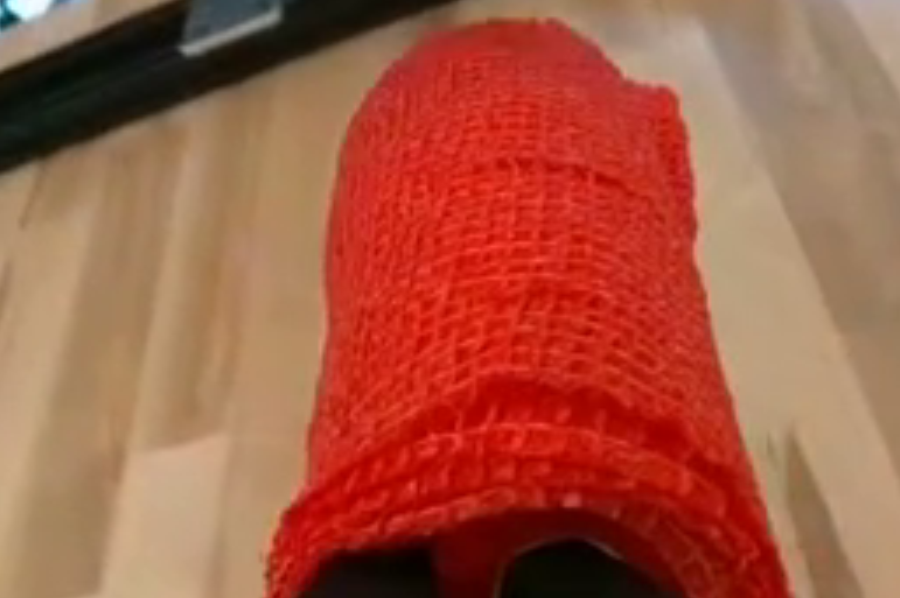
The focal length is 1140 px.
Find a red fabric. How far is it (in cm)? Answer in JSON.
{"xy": [523, 424], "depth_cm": 9.4}
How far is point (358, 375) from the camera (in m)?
0.109
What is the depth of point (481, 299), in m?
0.108
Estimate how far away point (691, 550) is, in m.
0.093
